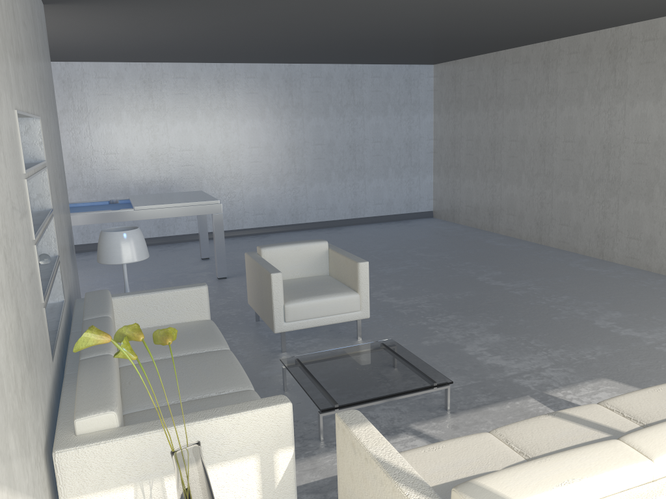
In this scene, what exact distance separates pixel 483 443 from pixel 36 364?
5.31 feet

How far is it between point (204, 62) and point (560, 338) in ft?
19.9

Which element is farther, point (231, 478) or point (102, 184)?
point (102, 184)

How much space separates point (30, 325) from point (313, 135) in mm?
7240

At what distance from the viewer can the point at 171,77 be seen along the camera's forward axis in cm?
790

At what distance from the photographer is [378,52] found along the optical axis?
24.8 feet

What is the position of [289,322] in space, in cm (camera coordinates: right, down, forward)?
(-31, 52, 410)

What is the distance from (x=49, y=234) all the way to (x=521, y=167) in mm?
6151

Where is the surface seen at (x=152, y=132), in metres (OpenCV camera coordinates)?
(-2.49, -1.62, 7.94)

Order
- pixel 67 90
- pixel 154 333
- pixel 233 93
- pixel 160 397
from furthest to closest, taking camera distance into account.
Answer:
1. pixel 233 93
2. pixel 67 90
3. pixel 160 397
4. pixel 154 333

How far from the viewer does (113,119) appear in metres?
7.73

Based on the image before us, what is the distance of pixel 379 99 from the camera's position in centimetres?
910

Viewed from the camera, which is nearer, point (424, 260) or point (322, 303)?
point (322, 303)

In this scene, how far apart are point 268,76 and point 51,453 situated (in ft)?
23.4

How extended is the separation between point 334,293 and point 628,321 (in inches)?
92.1

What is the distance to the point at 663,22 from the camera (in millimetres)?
5531

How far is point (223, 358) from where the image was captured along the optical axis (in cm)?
310

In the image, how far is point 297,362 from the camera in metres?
3.47

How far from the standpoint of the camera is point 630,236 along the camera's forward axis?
615 centimetres

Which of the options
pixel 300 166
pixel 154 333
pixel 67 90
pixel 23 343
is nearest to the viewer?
pixel 23 343

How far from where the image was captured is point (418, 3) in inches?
179

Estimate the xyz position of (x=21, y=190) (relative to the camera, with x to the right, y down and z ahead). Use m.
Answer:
(-1.09, -0.21, 2.01)

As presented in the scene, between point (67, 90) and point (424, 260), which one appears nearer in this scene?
point (424, 260)
